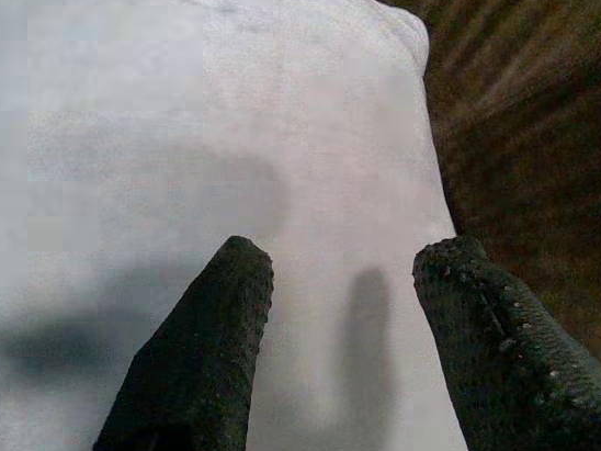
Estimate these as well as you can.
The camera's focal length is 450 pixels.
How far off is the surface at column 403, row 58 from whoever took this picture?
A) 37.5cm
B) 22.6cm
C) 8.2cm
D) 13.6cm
B)
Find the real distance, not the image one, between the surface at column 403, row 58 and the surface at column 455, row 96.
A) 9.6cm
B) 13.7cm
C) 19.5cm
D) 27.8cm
D)
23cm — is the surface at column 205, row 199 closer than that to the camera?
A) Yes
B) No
A)
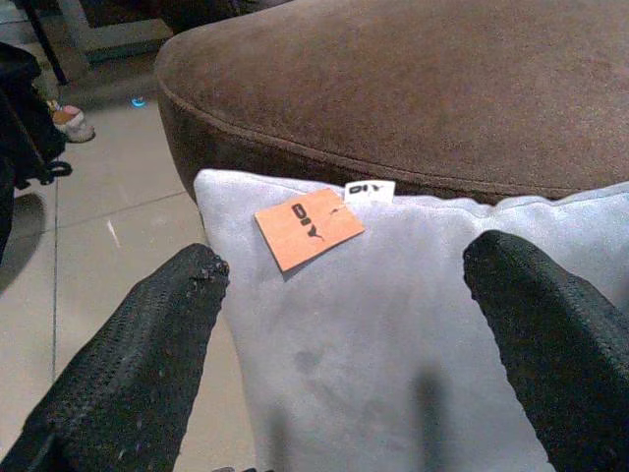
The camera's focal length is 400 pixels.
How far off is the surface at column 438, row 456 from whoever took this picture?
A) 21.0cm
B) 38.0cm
A)
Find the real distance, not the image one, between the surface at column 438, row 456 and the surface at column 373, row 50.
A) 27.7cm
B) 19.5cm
A)
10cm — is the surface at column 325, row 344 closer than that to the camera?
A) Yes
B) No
B)
